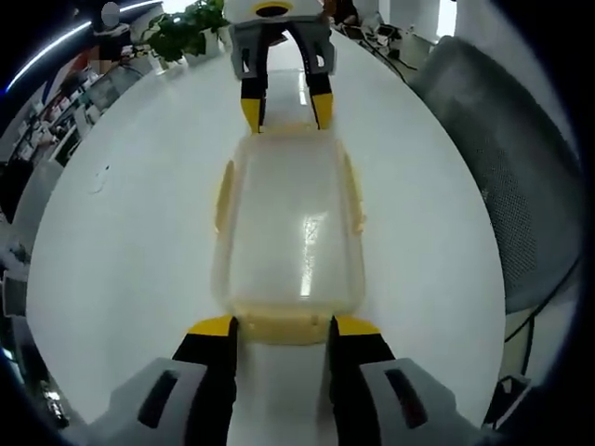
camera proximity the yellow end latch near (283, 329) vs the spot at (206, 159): yellow end latch near (283, 329)
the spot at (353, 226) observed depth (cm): 14
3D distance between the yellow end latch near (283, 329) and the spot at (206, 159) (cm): 20
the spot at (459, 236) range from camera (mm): 139
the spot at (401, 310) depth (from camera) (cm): 12
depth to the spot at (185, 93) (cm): 33
